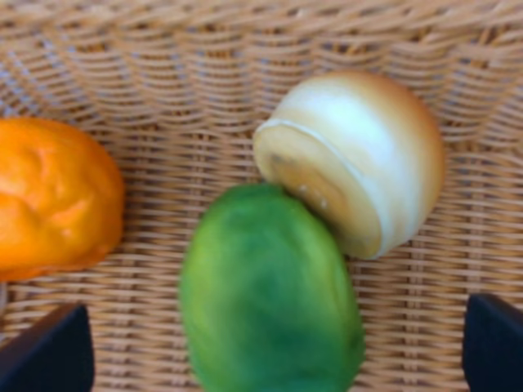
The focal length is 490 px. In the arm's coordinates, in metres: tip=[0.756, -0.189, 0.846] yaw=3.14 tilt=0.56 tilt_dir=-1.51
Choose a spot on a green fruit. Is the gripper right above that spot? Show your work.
Green fruit: pixel (270, 302)
Spot straight below the gripper: (279, 315)
Gap right in the image ≈ -0.003 m
Gap up in the image ≈ 0.004 m
Image right, in the arm's axes = (cos(yaw), sin(yaw)) = (cos(3.14), sin(3.14)) = (-1.000, 0.002)
Image up, in the arm's axes = (-sin(yaw), cos(yaw)) = (-0.002, -1.000)
Move = gap right × image right + gap up × image up = -0.003 × (-1.000, 0.002) + 0.004 × (-0.002, -1.000) = (0.003, -0.004) m
Goal = tip + move = (0.756, -0.189) + (0.003, -0.004) = (0.759, -0.193) m
Length of the move = √(0.003² + (-0.004)²) = 0.005 m
Lined up (within 0.02 m)? 0.005 < 0.02, so yes
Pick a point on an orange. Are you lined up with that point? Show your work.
Orange: pixel (53, 196)
Spot straight below the gripper: (279, 315)
Gap right in the image ≈ -0.074 m
Gap up in the image ≈ 0.040 m
Image right, in the arm's axes = (cos(yaw), sin(yaw)) = (cos(3.14), sin(3.14)) = (-1.000, 0.002)
Image up, in the arm's axes = (-sin(yaw), cos(yaw)) = (-0.002, -1.000)
Move = gap right × image right + gap up × image up = -0.074 × (-1.000, 0.002) + 0.040 × (-0.002, -1.000) = (0.074, -0.040) m
Goal = tip + move = (0.756, -0.189) + (0.074, -0.040) = (0.830, -0.229) m
Length of the move = √(0.074² + (-0.040)²) = 0.084 m
Lined up (within 0.02 m)? 0.084 ≥ 0.02, so no
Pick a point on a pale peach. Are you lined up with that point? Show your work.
Pale peach: pixel (359, 156)
Spot straight below the gripper: (279, 315)
Gap right in the image ≈ 0.027 m
Gap up in the image ≈ 0.050 m
Image right, in the arm's axes = (cos(yaw), sin(yaw)) = (cos(3.14), sin(3.14)) = (-1.000, 0.002)
Image up, in the arm's axes = (-sin(yaw), cos(yaw)) = (-0.002, -1.000)
Move = gap right × image right + gap up × image up = 0.027 × (-1.000, 0.002) + 0.050 × (-0.002, -1.000) = (-0.027, -0.050) m
Goal = tip + move = (0.756, -0.189) + (-0.027, -0.050) = (0.729, -0.239) m
Length of the move = √((-0.027)² + (-0.050)²) = 0.057 m
Lined up (within 0.02 m)? 0.057 ≥ 0.02, so no
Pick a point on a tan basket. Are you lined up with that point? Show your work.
Tan basket: pixel (163, 48)
Spot straight below the gripper: (279, 315)
Gap right in the image ≈ -0.042 m
Gap up in the image ≈ 0.100 m
Image right, in the arm's axes = (cos(yaw), sin(yaw)) = (cos(3.14), sin(3.14)) = (-1.000, 0.002)
Image up, in the arm's axes = (-sin(yaw), cos(yaw)) = (-0.002, -1.000)
Move = gap right × image right + gap up × image up = -0.042 × (-1.000, 0.002) + 0.100 × (-0.002, -1.000) = (0.042, -0.100) m
Goal = tip + move = (0.756, -0.189) + (0.042, -0.100) = (0.798, -0.289) m
Length of the move = √(0.042² + (-0.100)²) = 0.108 m
Lined up (within 0.02 m)? 0.108 ≥ 0.02, so no
